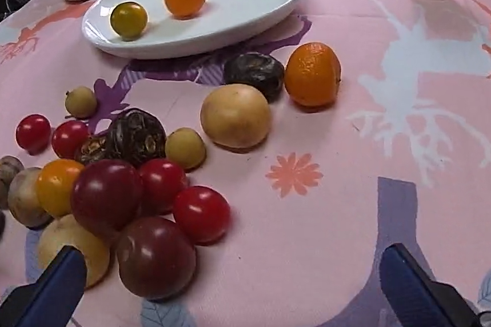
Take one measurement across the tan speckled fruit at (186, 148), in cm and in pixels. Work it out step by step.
True size ≈ 2.7 cm
Endpoints: (168, 136), (204, 160)
Apparent size = √((204 - 168)² + (160 - 136)²) = 43 px
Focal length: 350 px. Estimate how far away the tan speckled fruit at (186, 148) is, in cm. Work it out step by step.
Distance = focal length · true size / apparent size = 350 · 2.7 / 43 = 22.0 cm
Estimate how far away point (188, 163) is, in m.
0.217
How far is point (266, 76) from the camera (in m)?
0.244
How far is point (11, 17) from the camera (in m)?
0.506
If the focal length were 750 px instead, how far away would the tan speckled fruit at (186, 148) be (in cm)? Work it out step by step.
Distance = focal length · true size / apparent size = 750 · 2.7 / 43 = 47.1 cm
